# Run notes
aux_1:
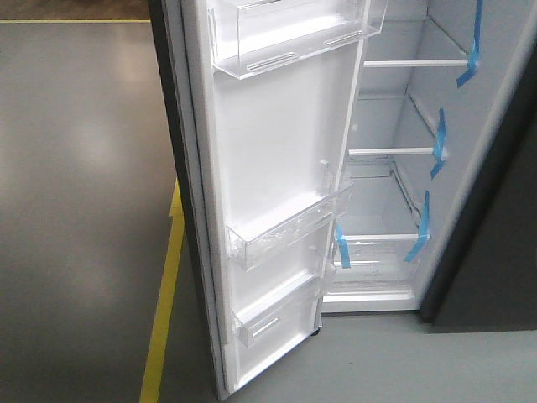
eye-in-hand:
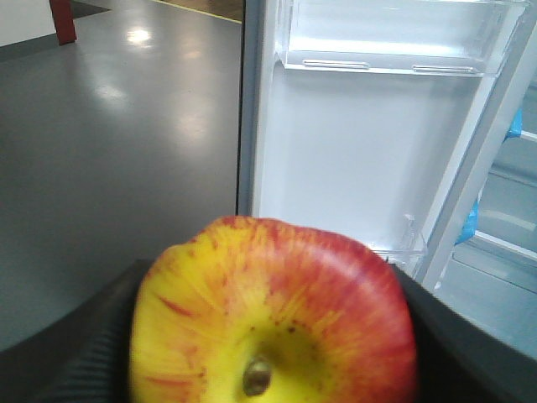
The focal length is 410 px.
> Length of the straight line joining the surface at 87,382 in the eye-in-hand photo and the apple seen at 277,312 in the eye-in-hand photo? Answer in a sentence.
The distance separating the surface at 87,382 in the eye-in-hand photo and the apple seen at 277,312 in the eye-in-hand photo is roughly 3.7 cm.
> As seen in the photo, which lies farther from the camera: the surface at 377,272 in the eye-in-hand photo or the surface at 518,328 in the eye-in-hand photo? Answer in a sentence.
For the surface at 377,272 in the eye-in-hand photo versus the surface at 518,328 in the eye-in-hand photo, the deeper object is the surface at 518,328 in the eye-in-hand photo.
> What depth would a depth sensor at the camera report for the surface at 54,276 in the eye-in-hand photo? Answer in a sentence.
From the lens, the surface at 54,276 in the eye-in-hand photo is about 149.6 cm away.
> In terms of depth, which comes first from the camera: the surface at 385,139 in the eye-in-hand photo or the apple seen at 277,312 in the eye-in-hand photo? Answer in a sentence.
Of the surface at 385,139 in the eye-in-hand photo and the apple seen at 277,312 in the eye-in-hand photo, nearest the camera position is the apple seen at 277,312 in the eye-in-hand photo.
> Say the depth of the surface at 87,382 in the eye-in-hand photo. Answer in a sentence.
The scene depth at the surface at 87,382 in the eye-in-hand photo is 7.2 cm.
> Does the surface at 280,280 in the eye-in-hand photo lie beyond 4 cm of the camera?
yes
